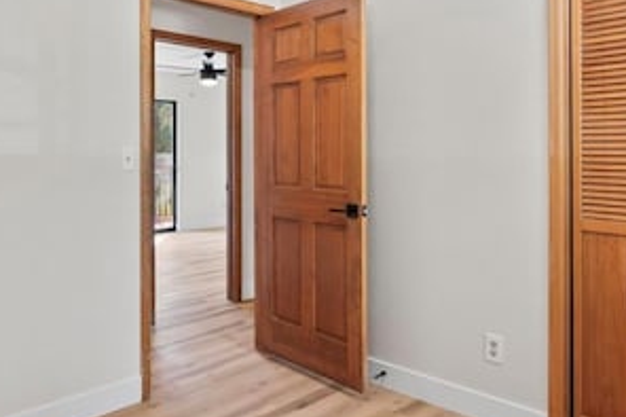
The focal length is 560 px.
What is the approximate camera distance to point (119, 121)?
264 cm

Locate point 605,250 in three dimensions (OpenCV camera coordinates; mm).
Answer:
(1161, 152, 2359)

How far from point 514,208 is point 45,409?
2.26 m

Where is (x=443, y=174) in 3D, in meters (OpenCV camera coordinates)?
(0.63, -0.18, 2.79)

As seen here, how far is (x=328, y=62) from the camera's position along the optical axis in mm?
2944

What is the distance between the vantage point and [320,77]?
9.86 feet

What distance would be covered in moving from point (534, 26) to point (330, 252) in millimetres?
1481

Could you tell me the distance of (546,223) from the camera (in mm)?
2474

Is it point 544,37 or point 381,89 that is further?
point 381,89

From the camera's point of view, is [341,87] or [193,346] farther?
[193,346]

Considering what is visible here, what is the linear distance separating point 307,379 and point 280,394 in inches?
9.5

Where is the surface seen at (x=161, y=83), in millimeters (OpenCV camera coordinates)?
(-2334, -1932, 8215)

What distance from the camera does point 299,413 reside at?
9.07ft

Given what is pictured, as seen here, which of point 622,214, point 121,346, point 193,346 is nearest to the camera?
point 622,214

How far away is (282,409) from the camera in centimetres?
281

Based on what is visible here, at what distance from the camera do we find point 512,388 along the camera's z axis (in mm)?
2644

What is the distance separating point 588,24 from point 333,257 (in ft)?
5.31

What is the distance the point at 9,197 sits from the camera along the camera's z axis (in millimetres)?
2307

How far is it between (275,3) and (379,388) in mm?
2332

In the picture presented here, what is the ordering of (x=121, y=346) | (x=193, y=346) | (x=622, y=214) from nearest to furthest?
(x=622, y=214) → (x=121, y=346) → (x=193, y=346)

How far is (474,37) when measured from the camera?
2.60m

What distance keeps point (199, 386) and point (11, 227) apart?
1.30 meters

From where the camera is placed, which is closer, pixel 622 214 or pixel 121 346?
pixel 622 214
